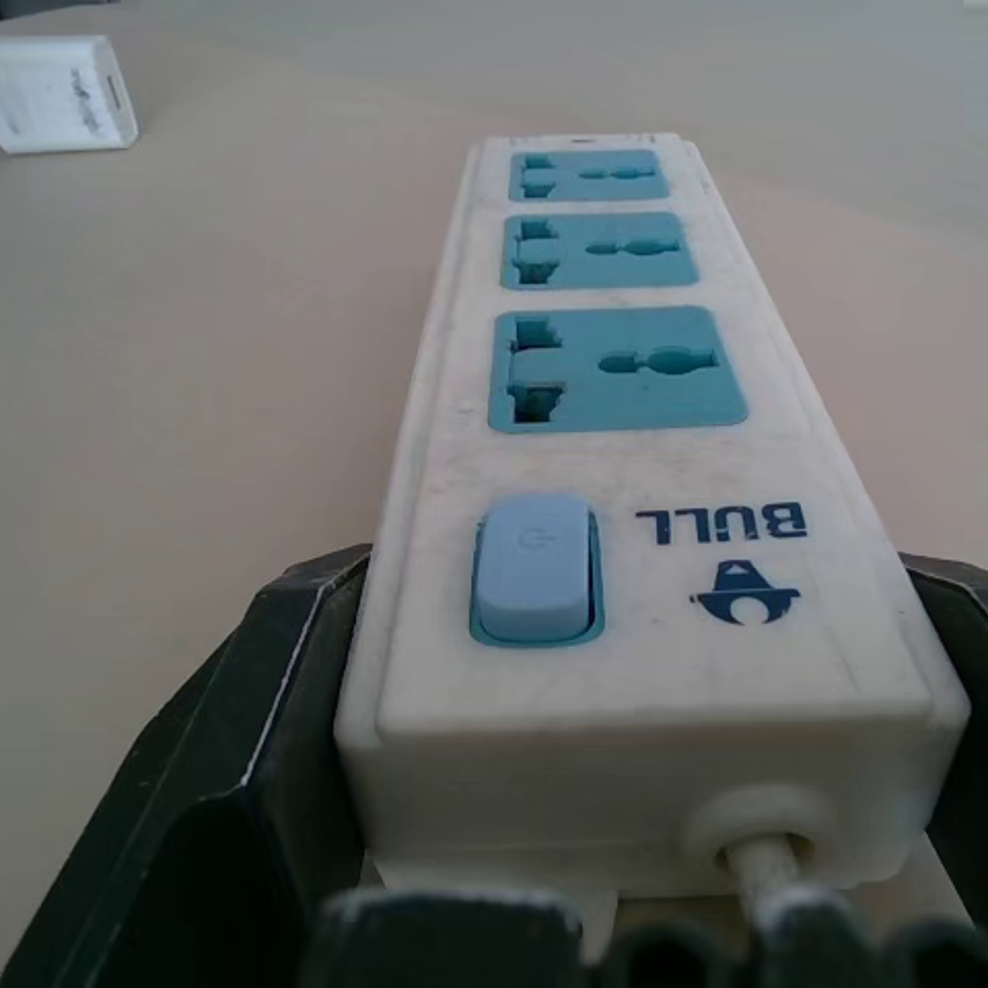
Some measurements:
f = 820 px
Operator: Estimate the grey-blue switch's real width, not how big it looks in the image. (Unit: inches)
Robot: approximately 0.4in
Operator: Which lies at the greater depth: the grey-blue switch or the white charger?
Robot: the white charger
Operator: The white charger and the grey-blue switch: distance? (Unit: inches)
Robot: approximately 13.4in
